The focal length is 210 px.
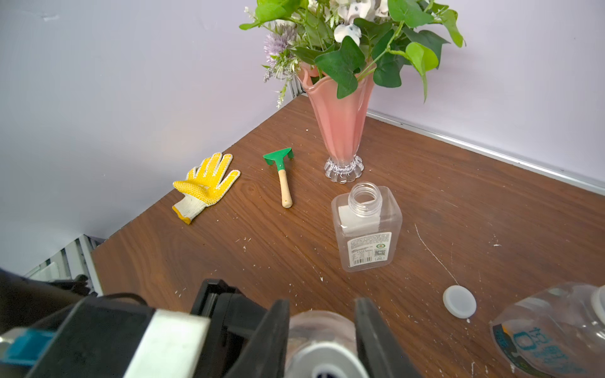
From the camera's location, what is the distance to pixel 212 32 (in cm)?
53.8

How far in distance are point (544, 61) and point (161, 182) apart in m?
0.85

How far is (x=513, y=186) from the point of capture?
0.43 metres

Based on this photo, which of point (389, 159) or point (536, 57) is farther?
point (389, 159)

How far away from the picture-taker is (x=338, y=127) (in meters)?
0.38

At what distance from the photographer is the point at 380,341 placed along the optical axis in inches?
2.67

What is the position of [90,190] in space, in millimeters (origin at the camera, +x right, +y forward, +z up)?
(-515, 491, 0)

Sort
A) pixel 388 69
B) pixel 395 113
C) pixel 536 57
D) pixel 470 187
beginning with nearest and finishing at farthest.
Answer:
pixel 388 69
pixel 536 57
pixel 470 187
pixel 395 113

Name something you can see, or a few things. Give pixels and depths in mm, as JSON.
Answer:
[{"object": "square bottle", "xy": [366, 235], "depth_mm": 281}, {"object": "loose white cap", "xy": [459, 301], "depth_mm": 316}]

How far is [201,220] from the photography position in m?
0.48

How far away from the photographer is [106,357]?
75 mm

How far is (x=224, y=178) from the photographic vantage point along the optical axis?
54.6 cm

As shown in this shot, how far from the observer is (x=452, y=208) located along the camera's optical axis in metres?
0.42

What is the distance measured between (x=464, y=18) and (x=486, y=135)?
0.729ft

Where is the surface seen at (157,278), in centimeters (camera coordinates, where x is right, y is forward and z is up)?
(-29.9, 40.7, -15.8)

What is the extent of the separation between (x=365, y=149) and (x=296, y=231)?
0.901 ft

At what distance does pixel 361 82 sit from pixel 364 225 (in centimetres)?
20.1

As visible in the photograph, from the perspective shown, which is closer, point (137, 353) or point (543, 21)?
point (137, 353)
